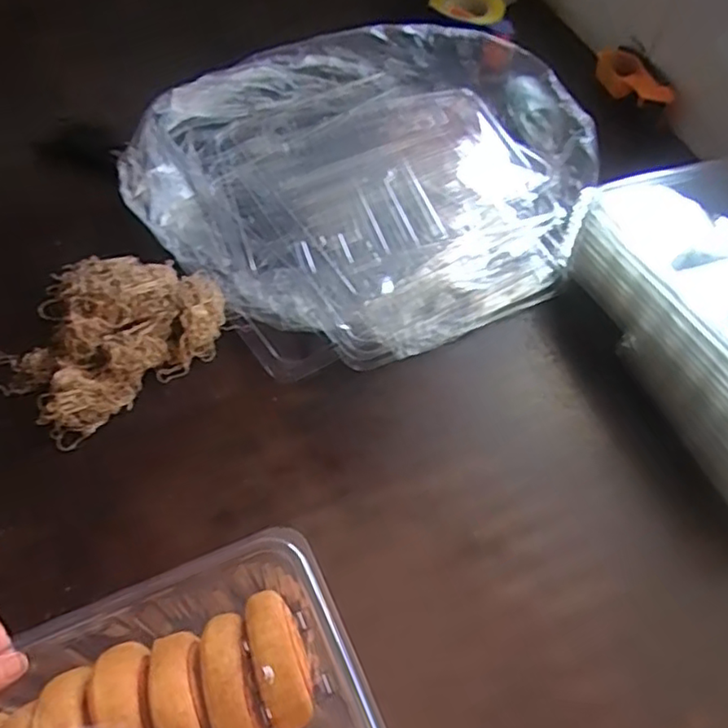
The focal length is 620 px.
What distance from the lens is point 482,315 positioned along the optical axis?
2.434 ft

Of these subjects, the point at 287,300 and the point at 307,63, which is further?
the point at 307,63

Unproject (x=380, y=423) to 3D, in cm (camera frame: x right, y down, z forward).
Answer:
(1.8, 6.3, 66.1)

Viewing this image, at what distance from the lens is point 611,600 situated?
57.1cm

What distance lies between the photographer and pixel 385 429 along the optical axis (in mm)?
657

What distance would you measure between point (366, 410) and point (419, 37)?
1.933 feet

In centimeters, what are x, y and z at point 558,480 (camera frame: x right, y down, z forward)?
(19.7, 11.8, 63.4)

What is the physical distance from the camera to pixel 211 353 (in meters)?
0.71

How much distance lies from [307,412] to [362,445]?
73 mm

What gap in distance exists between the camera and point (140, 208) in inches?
32.27

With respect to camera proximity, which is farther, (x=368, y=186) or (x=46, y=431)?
(x=368, y=186)

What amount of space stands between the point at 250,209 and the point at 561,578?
581mm

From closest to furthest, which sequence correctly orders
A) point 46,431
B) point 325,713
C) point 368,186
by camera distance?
point 325,713 < point 46,431 < point 368,186

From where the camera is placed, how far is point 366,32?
90.0 centimetres

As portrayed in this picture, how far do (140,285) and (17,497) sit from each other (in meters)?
0.25

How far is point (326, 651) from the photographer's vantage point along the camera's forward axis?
0.45 metres

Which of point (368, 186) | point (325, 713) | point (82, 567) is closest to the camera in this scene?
point (325, 713)

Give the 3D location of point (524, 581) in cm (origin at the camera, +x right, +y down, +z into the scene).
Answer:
(14.9, 20.3, 58.1)

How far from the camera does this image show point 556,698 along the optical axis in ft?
1.72

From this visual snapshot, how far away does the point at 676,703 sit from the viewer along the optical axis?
20.46 inches

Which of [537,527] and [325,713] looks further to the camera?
[537,527]

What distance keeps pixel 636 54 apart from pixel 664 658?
86.5 centimetres

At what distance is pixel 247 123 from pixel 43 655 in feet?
2.37
